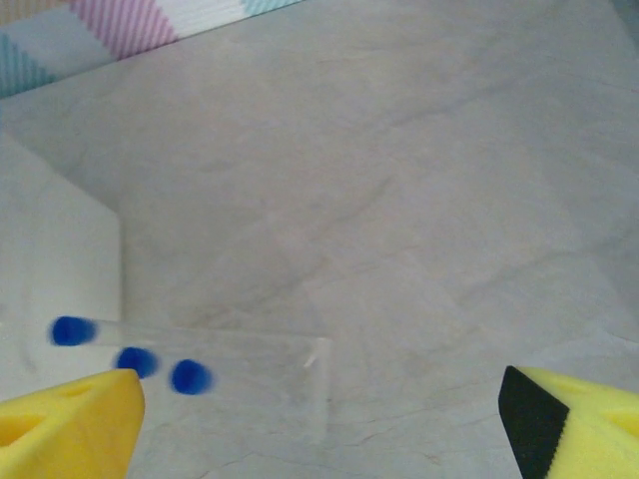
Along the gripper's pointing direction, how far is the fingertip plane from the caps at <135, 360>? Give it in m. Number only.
0.076
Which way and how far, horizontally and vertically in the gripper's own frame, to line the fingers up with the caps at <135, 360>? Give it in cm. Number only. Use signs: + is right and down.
[-8.9, 6.3]
